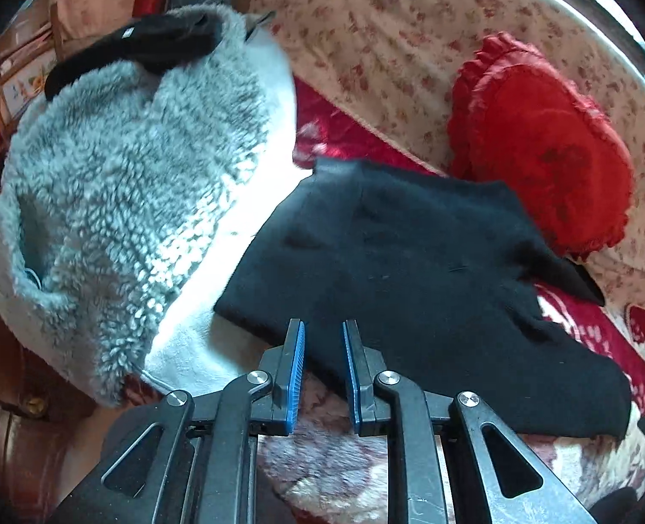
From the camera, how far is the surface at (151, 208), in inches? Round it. Estimated at 6 in.
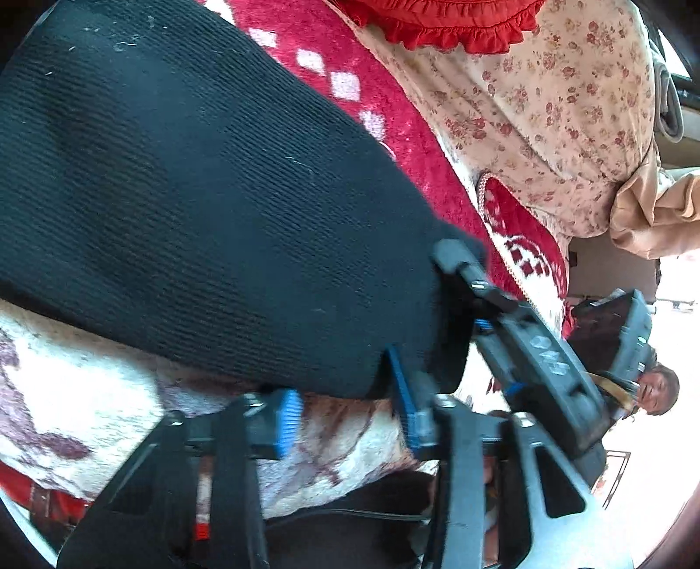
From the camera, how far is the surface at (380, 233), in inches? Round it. Estimated at 5 in.
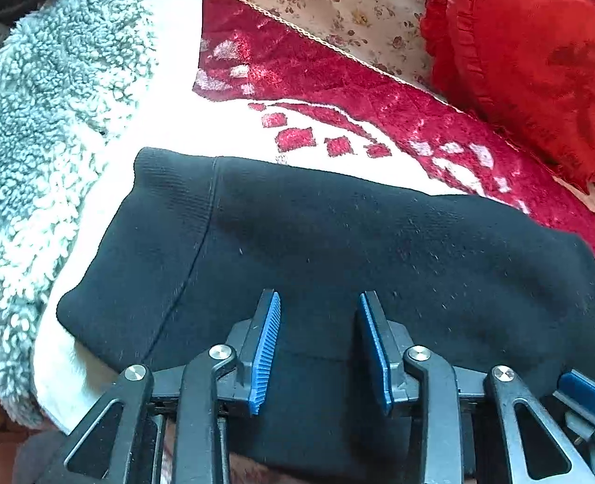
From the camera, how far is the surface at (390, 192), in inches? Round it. Estimated at 6 in.
